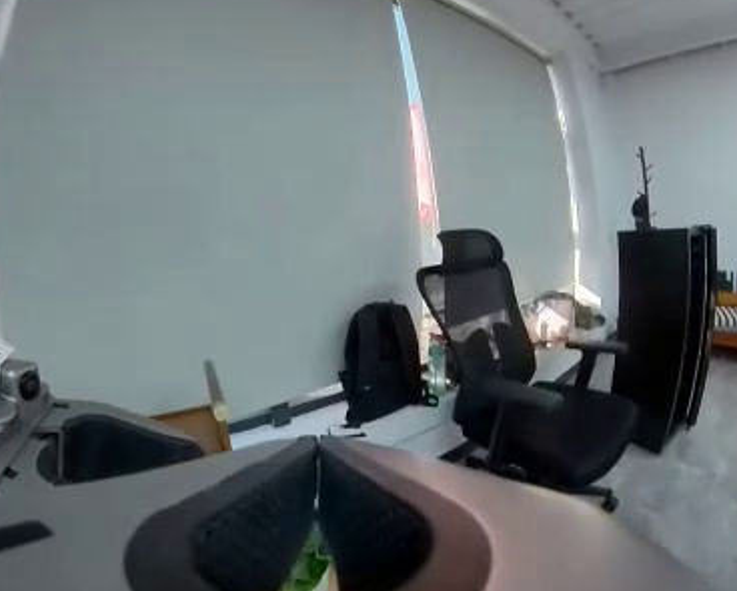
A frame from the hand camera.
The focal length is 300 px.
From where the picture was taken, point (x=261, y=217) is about one hundred six centimetres away.
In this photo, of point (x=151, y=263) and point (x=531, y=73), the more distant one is point (x=531, y=73).
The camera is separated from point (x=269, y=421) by one hundred nineteen centimetres.
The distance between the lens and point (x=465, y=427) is one hundred thirteen centimetres.
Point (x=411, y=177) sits one hundred forty-three centimetres from the camera.
